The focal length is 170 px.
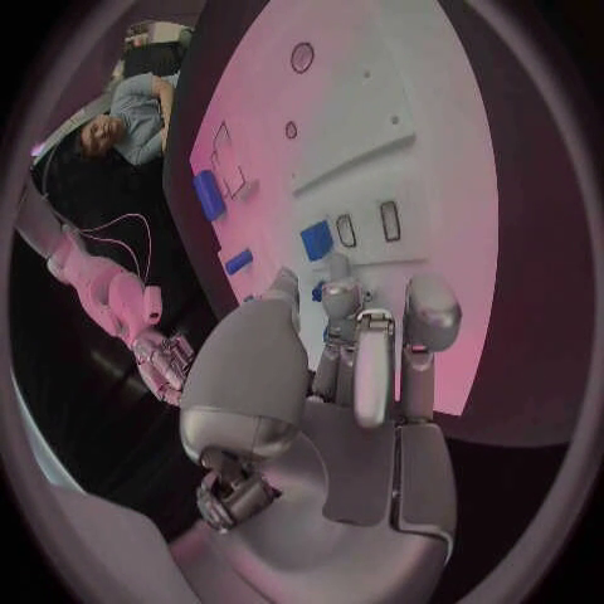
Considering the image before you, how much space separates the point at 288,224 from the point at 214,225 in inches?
7.51

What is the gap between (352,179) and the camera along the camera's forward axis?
11.5 cm

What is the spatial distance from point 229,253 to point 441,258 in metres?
0.298

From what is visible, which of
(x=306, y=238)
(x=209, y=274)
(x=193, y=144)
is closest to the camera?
(x=306, y=238)

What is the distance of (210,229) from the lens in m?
0.308

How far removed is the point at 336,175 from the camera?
122 millimetres

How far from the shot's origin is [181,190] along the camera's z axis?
0.325 m

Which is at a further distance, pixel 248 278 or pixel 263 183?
pixel 248 278

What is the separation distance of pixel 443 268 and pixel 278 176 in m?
0.161

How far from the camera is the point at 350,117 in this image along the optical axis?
0.291 feet

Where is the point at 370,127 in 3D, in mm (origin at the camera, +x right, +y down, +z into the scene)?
(44, -92, 85)

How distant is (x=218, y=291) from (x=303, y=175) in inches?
15.42

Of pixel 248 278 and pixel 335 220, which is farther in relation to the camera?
pixel 248 278

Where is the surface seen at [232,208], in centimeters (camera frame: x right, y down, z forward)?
(-10.5, -11.0, 22.4)

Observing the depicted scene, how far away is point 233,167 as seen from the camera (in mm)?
163

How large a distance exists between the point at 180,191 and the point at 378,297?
47.6 cm

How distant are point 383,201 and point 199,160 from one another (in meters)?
0.298

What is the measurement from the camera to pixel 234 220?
233mm

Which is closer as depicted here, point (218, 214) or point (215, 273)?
point (218, 214)

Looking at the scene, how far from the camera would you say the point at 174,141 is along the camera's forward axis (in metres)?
0.255

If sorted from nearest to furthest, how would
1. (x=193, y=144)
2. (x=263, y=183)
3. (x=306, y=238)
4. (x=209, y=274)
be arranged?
(x=306, y=238), (x=263, y=183), (x=193, y=144), (x=209, y=274)

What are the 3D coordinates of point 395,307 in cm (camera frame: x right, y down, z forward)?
(8.5, 0.4, 14.6)

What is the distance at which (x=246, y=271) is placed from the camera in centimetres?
26.9
